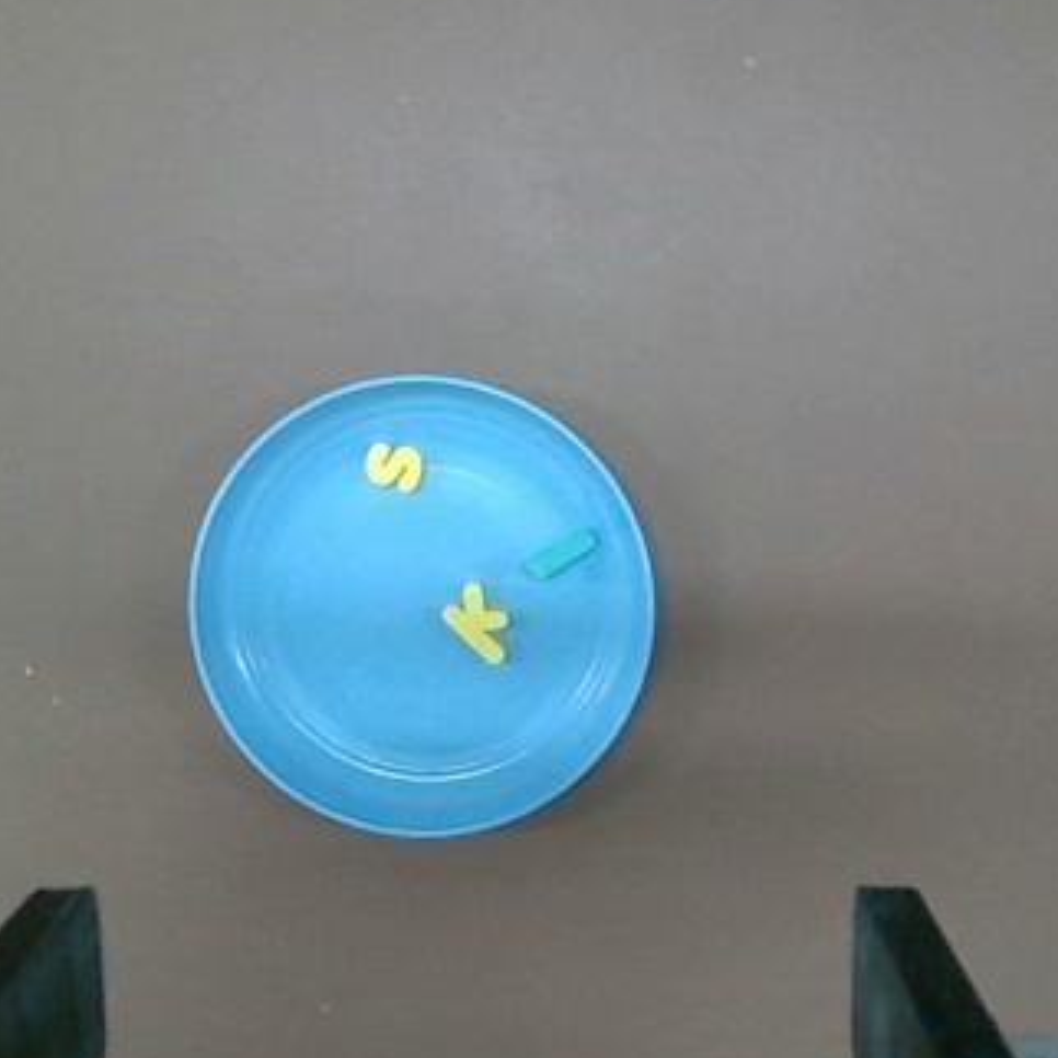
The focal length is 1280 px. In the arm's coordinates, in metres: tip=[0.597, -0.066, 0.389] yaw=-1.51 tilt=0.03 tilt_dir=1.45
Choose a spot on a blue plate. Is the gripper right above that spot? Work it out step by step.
Blue plate: at (294, 668)
Spot straight below the gripper: (567, 504)
Error right in the image ≈ -0.121 m
Error up in the image ≈ -0.070 m
Image right, in the arm's axes = (cos(yaw), sin(yaw)) = (cos(-1.51), sin(-1.51)) = (0.061, -0.998)
Image up, in the arm's axes = (-sin(yaw), cos(yaw)) = (0.998, 0.061)
Move = error right · image right + error up · image up = -0.121 · (0.061, -0.998) + (-0.070) · (0.998, 0.061) = (-0.077, 0.116) m
Target = tip + move = (0.597, -0.066) + (-0.077, 0.116) = (0.520, 0.050) m
Length of the move = √((-0.077)² + 0.116²) = 0.139 m
Lined up (within 0.02 m)? 0.139 ≥ 0.02, so no
